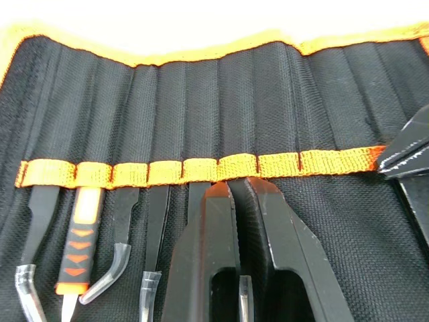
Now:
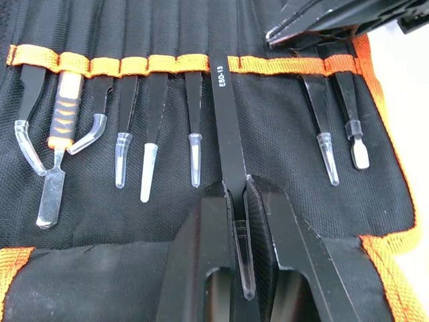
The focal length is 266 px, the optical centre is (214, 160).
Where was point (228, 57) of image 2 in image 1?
[283, 154]
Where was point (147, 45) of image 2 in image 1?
[180, 142]
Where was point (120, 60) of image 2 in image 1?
[149, 163]
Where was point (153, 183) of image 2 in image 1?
out of view
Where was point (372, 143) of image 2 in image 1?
out of view
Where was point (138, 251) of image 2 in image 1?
out of view
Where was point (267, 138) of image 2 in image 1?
[350, 283]
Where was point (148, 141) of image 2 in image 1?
hidden
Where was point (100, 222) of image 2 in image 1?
out of view
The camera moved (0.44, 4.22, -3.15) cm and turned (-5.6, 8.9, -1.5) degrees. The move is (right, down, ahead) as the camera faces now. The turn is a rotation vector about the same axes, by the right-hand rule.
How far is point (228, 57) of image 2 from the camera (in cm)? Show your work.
Match in image 1: (283, 154)
Lens distortion: small
Corrected for the turn = (283, 154) rotated by (5.6, -8.9, 1.5) degrees = (241, 130)
Disparity in y = 130 - 57 = 73 px
Pixels from centre = 130 - 160 = -30 px
Depth = (focal length * move down - pixels from centre * move ahead) / disparity = (266 * 4.22 - (-30) * (-3.15)) / 73 = (1122.52 - 94.5) / 73 = 1028.02 / 73 = 14.1 cm
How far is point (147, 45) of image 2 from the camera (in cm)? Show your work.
Match in image 1: (180, 142)
Lens distortion: small
Corrected for the turn = (180, 142) rotated by (5.6, -8.9, 1.5) degrees = (137, 113)
Disparity in y = 113 - 45 = 68 px
Pixels from centre = 113 - 160 = -47 px
Depth = (focal length * move down - pixels from centre * move ahead) / disparity = (266 * 4.22 - (-47) * (-3.15)) / 68 = (1122.52 - 148.05) / 68 = 974.47 / 68 = 14.3 cm
